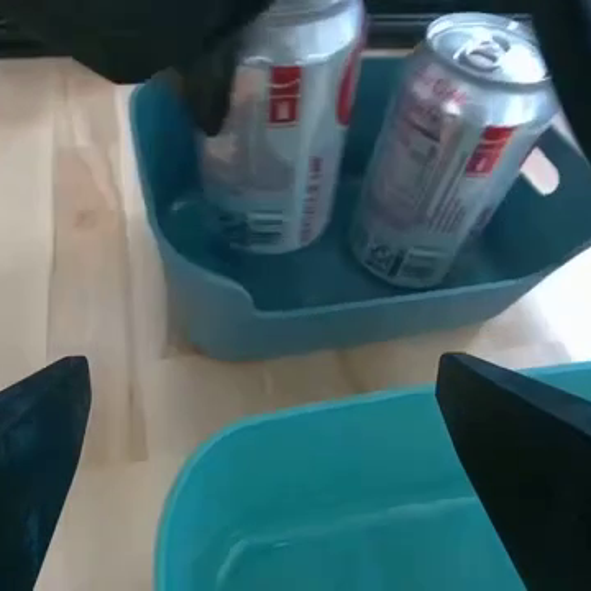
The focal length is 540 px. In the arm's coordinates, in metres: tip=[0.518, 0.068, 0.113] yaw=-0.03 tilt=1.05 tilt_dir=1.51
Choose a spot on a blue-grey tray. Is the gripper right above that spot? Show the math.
Blue-grey tray: pixel (394, 304)
Going straight down, the gripper lands at: (240, 543)
Offset right in the picture ≈ 0.063 m
Offset up in the picture ≈ 0.086 m
Picture right, in the arm's axes = (cos(yaw), sin(yaw)) = (cos(-0.03), sin(-0.03)) = (1.000, -0.030)
Picture up, in the arm's axes = (-sin(yaw), cos(yaw)) = (0.030, 1.000)
Move = offset right × picture right + offset up × picture up = 0.063 × (1.000, -0.030) + 0.086 × (0.030, 1.000) = (0.066, 0.084) m
New position = tip + move = (0.518, 0.068) + (0.066, 0.084) = (0.584, 0.152) m
Distance to move = √(0.066² + 0.084²) = 0.107 m
Lined up (within 0.02 m)? 0.107 ≥ 0.02, so no
